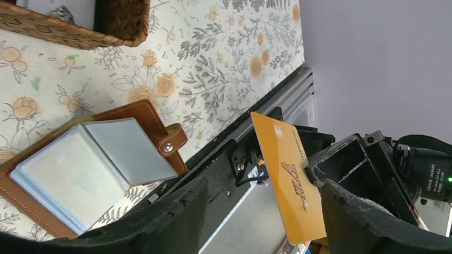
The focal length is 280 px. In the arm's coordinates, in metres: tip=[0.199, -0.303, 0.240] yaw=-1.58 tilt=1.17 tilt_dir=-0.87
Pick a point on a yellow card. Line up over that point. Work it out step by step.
Yellow card: pixel (296, 192)
Spot straight below the gripper: (58, 139)
Error right in the image ≈ 0.030 m
Error up in the image ≈ -0.016 m
Image right, in the arm's axes = (cos(yaw), sin(yaw)) = (cos(-1.58), sin(-1.58)) = (-0.009, -1.000)
Image up, in the arm's axes = (-sin(yaw), cos(yaw)) = (1.000, -0.009)
Move = error right × image right + error up × image up = 0.030 × (-0.009, -1.000) + (-0.016) × (1.000, -0.009) = (-0.016, -0.030) m
Target = tip + move = (0.199, -0.303) + (-0.016, -0.030) = (0.183, -0.333) m
Distance to move = √((-0.016)² + (-0.030)²) = 0.034 m
Lined up already (within 0.02 m)? 0.034 ≥ 0.02, so no
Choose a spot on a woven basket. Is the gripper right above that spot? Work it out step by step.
Woven basket: pixel (122, 6)
Spot straight below the gripper: (58, 139)
Error right in the image ≈ 0.052 m
Error up in the image ≈ 0.119 m
Image right, in the arm's axes = (cos(yaw), sin(yaw)) = (cos(-1.58), sin(-1.58)) = (-0.009, -1.000)
Image up, in the arm's axes = (-sin(yaw), cos(yaw)) = (1.000, -0.009)
Move = error right × image right + error up × image up = 0.052 × (-0.009, -1.000) + 0.119 × (1.000, -0.009) = (0.119, -0.053) m
Target = tip + move = (0.199, -0.303) + (0.119, -0.053) = (0.318, -0.356) m
Distance to move = √(0.119² + (-0.053)²) = 0.130 m
Lined up (within 0.02 m)? 0.130 ≥ 0.02, so no
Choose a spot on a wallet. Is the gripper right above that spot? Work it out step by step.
Wallet: pixel (168, 137)
Spot straight below the gripper: (58, 139)
Error right in the image ≈ 0.074 m
Error up in the image ≈ -0.004 m
Image right, in the arm's axes = (cos(yaw), sin(yaw)) = (cos(-1.58), sin(-1.58)) = (-0.009, -1.000)
Image up, in the arm's axes = (-sin(yaw), cos(yaw)) = (1.000, -0.009)
Move = error right × image right + error up × image up = 0.074 × (-0.009, -1.000) + (-0.004) × (1.000, -0.009) = (-0.005, -0.074) m
Target = tip + move = (0.199, -0.303) + (-0.005, -0.074) = (0.194, -0.377) m
Distance to move = √((-0.005)² + (-0.074)²) = 0.074 m
Lined up (within 0.02 m)? 0.074 ≥ 0.02, so no
